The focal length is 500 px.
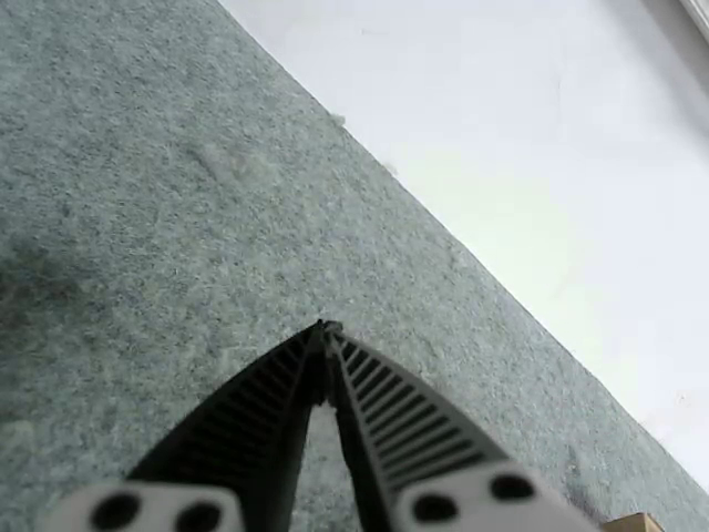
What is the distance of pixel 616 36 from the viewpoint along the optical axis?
0.36m

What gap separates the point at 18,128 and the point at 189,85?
0.12 m

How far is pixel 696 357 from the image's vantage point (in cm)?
50.0

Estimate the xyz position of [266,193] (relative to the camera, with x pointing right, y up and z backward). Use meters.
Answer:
(-0.053, 0.045, -0.304)

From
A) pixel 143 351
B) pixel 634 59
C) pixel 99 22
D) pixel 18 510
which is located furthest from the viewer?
pixel 634 59

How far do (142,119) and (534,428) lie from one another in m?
0.34

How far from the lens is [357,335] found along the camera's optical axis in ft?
0.95

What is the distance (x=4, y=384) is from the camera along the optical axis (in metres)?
0.16

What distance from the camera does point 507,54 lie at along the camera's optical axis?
37.8 centimetres

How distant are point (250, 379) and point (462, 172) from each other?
1.201 feet

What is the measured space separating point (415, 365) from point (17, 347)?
216 mm

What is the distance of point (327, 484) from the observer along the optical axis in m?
0.22

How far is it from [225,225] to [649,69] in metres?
0.32

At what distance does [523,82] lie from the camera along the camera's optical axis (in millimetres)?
386

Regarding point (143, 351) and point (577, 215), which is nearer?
point (143, 351)

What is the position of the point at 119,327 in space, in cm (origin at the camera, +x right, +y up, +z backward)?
(-9.0, -2.3, -19.2)

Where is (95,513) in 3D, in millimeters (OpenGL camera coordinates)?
(-35, -33, -68)

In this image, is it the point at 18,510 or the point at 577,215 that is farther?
the point at 577,215

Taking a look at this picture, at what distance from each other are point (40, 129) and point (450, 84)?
0.29m

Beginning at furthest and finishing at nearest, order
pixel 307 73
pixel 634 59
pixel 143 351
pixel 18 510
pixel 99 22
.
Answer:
1. pixel 307 73
2. pixel 634 59
3. pixel 99 22
4. pixel 143 351
5. pixel 18 510

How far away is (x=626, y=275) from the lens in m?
0.46

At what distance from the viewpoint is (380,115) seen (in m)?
0.42

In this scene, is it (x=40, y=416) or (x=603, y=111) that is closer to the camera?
(x=40, y=416)
